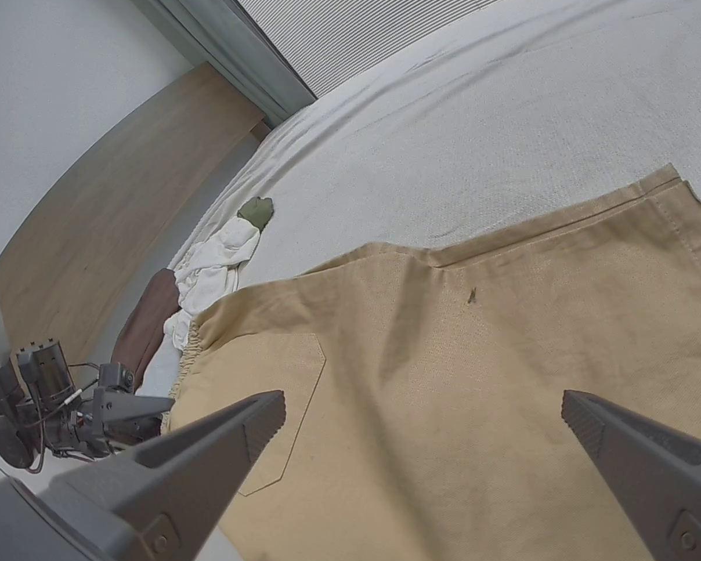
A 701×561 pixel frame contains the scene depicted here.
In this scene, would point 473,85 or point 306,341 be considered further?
point 473,85

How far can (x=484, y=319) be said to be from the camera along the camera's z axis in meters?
0.16

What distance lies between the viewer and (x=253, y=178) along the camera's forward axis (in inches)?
32.21

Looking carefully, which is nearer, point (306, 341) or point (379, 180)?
point (306, 341)

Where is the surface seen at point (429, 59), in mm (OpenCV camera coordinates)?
(150, -476, 531)

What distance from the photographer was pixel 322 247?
338mm

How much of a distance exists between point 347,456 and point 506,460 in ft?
0.32

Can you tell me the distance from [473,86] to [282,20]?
1.18 metres

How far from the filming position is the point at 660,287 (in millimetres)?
89

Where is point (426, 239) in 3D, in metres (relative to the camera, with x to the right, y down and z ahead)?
(0.058, -0.031, 0.225)

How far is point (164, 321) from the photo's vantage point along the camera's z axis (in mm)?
506

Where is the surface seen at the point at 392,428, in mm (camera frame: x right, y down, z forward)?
(20, 79, 153)

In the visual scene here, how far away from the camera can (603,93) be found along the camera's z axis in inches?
6.48

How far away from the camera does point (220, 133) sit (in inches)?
46.26

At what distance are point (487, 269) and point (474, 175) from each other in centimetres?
10.2

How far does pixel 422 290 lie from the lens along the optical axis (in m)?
0.18

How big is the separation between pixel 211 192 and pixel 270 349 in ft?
3.67

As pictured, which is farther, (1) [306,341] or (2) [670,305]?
(1) [306,341]

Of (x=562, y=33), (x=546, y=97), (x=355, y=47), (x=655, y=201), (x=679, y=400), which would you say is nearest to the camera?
(x=679, y=400)

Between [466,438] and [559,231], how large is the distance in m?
0.12

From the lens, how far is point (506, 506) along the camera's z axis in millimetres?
101

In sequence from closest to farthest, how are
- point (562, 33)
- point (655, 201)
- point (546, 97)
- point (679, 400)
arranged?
point (679, 400)
point (655, 201)
point (546, 97)
point (562, 33)

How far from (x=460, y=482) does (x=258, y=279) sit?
354mm
